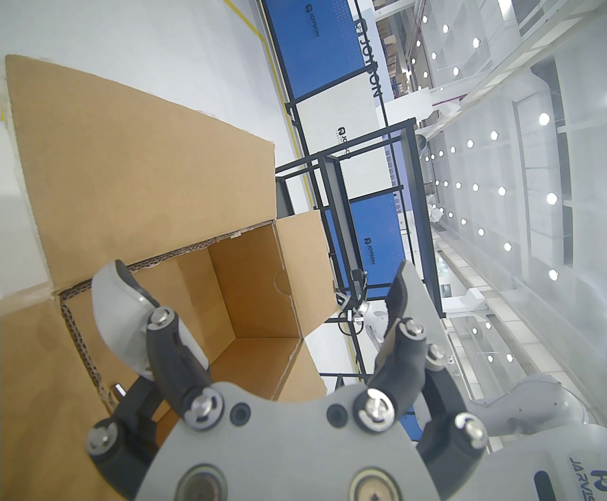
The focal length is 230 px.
Question: please estimate depth for point (129,148)
Options: 0.048 m | 0.028 m | 0.142 m | 0.083 m
Answer: 0.142 m

Question: Is it point (531,190) or point (486,201) that's farther from the camera?
Options: point (486,201) | point (531,190)
Answer: point (486,201)

Question: Is point (353,360) nearer than 5.1 m to the camera or not?
Options: No | Yes
Answer: Yes

Question: What's the straight distance from point (119,312) over to point (129,148)?
Options: 0.321 m | 0.192 m | 0.115 m | 0.537 m
Answer: 0.115 m

Question: What is the depth value of point (119,312)?
Options: 0.083 m | 0.051 m
Answer: 0.083 m

Question: For this photo, is point (254,297) or point (142,183) closer to the camera?
Options: point (142,183) | point (254,297)
Answer: point (142,183)

Question: Please compute the straight-line distance between point (486,201) and point (531,190).
Options: 0.977 m | 1.799 m
Answer: 0.977 m

Question: Report the point-to-point distance between point (142,183) and point (254,297).
Options: 0.054 m | 0.312 m | 0.097 m | 0.174 m
Answer: 0.312 m

